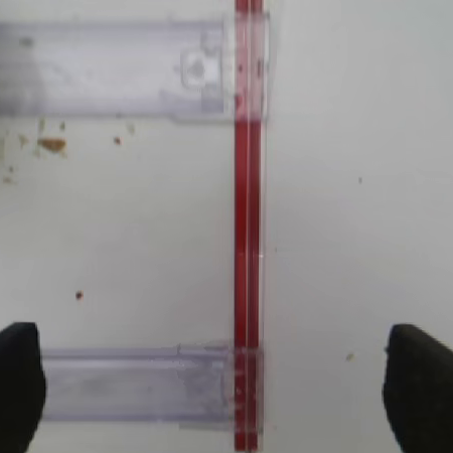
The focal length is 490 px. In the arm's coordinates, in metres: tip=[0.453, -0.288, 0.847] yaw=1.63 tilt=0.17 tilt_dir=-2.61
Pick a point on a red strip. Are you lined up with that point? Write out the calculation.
Red strip: at (248, 200)
Where the gripper would land: (229, 260)
Gap right in the image ≈ 0.007 m
Gap up in the image ≈ 0.025 m
Image right, in the arm's axes = (cos(yaw), sin(yaw)) = (cos(1.63), sin(1.63)) = (-0.059, 0.998)
Image up, in the arm's axes = (-sin(yaw), cos(yaw)) = (-0.998, -0.059)
Move = gap right × image right + gap up × image up = 0.007 × (-0.059, 0.998) + 0.025 × (-0.998, -0.059) = (-0.025, 0.006) m
New position = tip + move = (0.453, -0.288) + (-0.025, 0.006) = (0.428, -0.282) m
Length of the move = √((-0.025)² + 0.006²) = 0.026 m
Lined up (within 0.02 m)? 0.026 ≥ 0.02, so no
